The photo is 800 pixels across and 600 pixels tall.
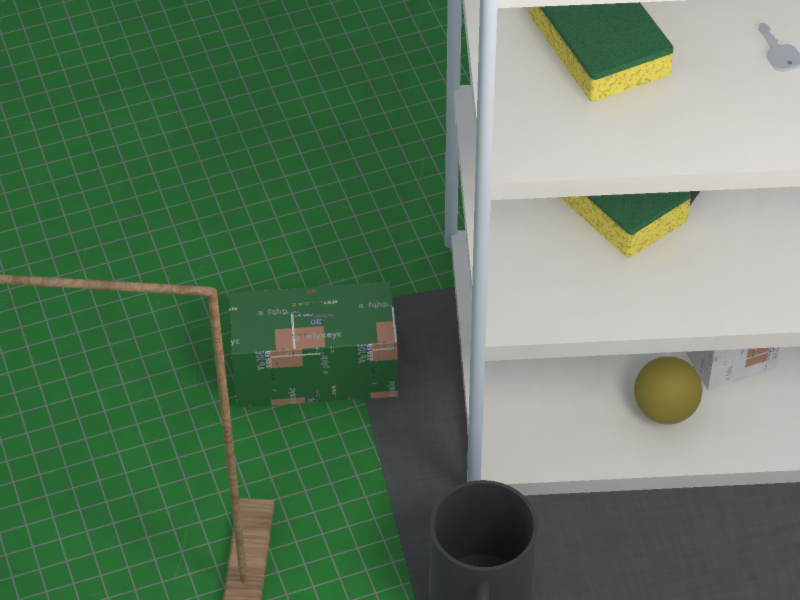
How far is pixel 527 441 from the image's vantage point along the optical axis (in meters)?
1.94

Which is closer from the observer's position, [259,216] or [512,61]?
[512,61]

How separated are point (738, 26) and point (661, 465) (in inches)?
15.66

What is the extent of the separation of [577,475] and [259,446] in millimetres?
270

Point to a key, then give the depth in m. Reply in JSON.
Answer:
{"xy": [780, 52], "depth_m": 1.701}

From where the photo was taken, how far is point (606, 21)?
5.529ft

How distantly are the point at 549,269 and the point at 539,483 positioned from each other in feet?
0.66

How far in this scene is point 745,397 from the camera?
1971mm

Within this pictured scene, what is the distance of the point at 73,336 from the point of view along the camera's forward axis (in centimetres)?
204.2

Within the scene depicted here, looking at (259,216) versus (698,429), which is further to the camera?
(259,216)

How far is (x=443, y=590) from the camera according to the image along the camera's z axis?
1.81 m

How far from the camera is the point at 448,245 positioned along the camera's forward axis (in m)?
2.10

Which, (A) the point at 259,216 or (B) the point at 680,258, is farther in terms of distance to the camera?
(A) the point at 259,216

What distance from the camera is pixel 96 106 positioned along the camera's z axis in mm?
2217

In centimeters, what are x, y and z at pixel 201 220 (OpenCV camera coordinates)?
(-18.1, -7.3, 212.6)

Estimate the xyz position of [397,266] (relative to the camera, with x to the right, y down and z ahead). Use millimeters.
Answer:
(-2, -30, 2090)

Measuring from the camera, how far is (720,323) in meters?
1.78

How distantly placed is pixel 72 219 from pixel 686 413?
597 millimetres
